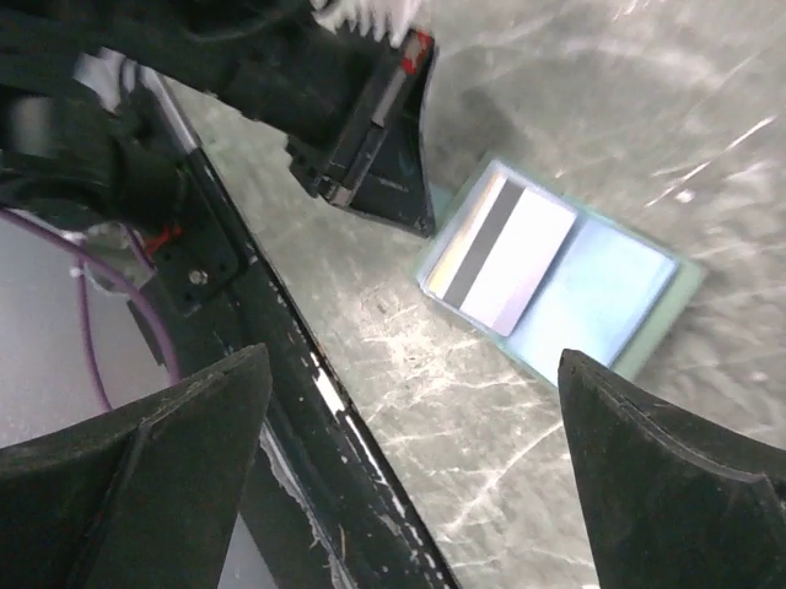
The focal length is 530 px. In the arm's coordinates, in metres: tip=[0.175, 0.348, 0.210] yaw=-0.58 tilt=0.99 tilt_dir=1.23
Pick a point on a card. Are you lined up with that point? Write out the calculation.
Card: at (504, 252)
Where the gripper would land if lowered straight down: (530, 344)
Error right in the picture ≈ -0.015 m
Error up in the picture ≈ 0.057 m
Picture right, in the arm's axes = (cos(yaw), sin(yaw)) = (cos(-0.58), sin(-0.58)) = (0.836, -0.548)
Picture up, in the arm's axes = (-sin(yaw), cos(yaw)) = (0.548, 0.836)
Move = error right × picture right + error up × picture up = -0.015 × (0.836, -0.548) + 0.057 × (0.548, 0.836) = (0.019, 0.056) m
Goal = tip + move = (0.175, 0.348) + (0.019, 0.056) = (0.194, 0.404) m
Length of the move = √(0.019² + 0.056²) = 0.059 m
Lined up (within 0.02 m)? 0.059 ≥ 0.02, so no
